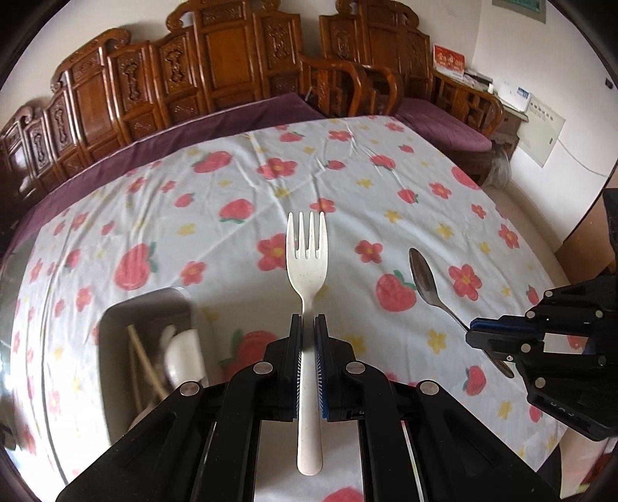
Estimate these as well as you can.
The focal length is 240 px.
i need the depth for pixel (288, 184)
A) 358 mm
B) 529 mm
A
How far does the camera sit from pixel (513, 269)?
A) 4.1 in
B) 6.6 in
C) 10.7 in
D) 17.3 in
C
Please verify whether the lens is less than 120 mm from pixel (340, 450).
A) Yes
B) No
B
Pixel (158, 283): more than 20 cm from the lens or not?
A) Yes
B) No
A
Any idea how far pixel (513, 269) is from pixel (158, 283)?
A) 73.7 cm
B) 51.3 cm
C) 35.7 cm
B
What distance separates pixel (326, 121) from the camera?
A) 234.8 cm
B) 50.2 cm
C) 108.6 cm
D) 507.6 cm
B
